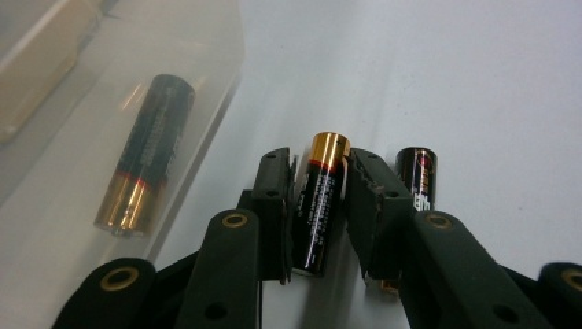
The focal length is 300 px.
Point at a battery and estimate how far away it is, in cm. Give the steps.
Pixel: (319, 206)
Edge pixels: (301, 273), (335, 133)
Apparent span = √((335 - 301)² + (273 - 133)²) = 144 px
Real span ≈ 4.5 cm
Distance = focal length × real span / apparent span = 300 × 4.5 / 144 = 9.4 cm
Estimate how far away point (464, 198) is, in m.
0.11
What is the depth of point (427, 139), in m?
0.12
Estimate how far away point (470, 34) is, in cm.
14.7
